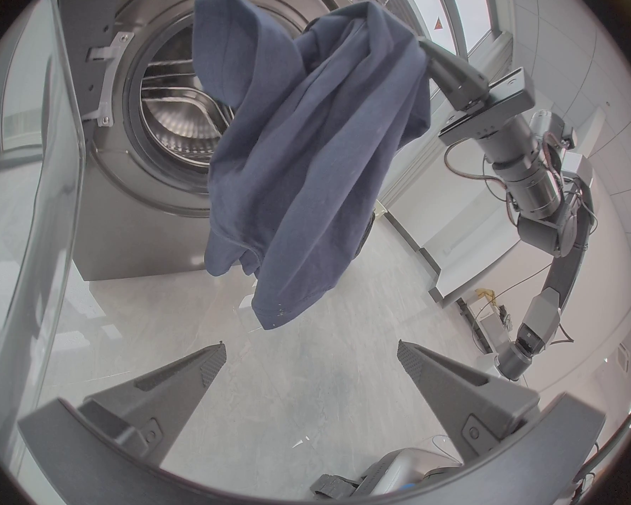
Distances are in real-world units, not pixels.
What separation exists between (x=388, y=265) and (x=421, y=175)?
1.513 m

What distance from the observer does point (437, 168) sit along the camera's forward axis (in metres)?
1.962

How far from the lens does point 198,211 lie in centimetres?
33.9

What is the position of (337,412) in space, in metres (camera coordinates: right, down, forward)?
(0.072, 0.495, 0.455)

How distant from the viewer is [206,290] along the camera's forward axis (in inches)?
19.11

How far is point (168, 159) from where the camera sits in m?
0.252

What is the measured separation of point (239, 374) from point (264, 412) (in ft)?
0.386

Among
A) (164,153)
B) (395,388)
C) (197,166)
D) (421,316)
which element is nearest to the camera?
(164,153)

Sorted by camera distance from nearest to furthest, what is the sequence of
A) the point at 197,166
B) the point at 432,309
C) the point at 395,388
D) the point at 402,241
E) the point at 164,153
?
1. the point at 164,153
2. the point at 197,166
3. the point at 395,388
4. the point at 432,309
5. the point at 402,241

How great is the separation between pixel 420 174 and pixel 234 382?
2615 mm

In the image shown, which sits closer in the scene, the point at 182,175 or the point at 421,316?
the point at 182,175

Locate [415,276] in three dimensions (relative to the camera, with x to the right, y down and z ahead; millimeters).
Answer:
(986, 235, 1678)

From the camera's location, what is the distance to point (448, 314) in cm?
163.5

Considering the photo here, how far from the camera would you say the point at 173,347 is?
33.6cm

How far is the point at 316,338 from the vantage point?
604mm

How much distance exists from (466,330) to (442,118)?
7.786 ft

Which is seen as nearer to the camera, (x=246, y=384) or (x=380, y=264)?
(x=246, y=384)

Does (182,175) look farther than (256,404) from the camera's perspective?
No

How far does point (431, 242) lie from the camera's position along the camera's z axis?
2.315 meters

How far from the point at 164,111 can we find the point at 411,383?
1.371 metres

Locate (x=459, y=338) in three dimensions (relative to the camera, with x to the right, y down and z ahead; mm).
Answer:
(1465, 864, 1470)

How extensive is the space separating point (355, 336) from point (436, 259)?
7.331ft

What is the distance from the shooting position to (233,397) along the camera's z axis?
345mm
